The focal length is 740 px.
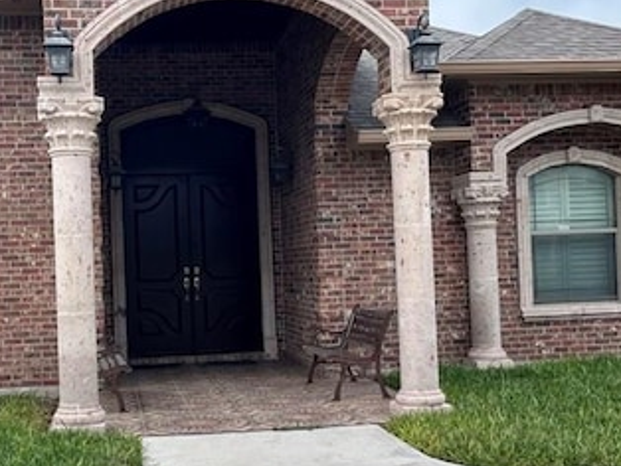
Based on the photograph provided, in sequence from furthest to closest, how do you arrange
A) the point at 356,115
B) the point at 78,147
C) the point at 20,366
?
1. the point at 356,115
2. the point at 20,366
3. the point at 78,147

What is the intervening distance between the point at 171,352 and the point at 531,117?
16.2ft

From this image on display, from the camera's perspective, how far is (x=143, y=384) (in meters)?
7.58

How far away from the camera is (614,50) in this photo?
28.0 ft

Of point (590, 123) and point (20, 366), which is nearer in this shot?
point (20, 366)

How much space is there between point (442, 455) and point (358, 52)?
4179 mm

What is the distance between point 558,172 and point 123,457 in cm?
612

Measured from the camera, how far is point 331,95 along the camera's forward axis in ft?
25.4

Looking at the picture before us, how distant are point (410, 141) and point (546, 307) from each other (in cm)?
352

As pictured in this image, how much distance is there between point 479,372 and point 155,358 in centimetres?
384

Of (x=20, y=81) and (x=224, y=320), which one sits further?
(x=224, y=320)

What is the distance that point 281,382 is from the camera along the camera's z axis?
24.8 ft

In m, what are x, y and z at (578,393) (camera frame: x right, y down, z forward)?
(2.17, 1.33, 6.46)

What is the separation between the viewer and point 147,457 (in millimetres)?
4812

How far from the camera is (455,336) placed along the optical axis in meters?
8.31

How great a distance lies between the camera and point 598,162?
879cm

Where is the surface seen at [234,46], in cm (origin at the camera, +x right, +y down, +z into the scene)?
(-94, -229, 902)

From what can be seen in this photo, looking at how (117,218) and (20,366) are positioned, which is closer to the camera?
(20,366)

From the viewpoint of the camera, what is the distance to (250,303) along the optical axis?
9371 millimetres

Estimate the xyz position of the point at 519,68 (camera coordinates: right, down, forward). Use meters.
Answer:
(2.09, -1.68, 7.93)

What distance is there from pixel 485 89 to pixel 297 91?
1.98 metres

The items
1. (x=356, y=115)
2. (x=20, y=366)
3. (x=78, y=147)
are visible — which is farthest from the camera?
(x=356, y=115)

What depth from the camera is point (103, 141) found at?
28.0ft
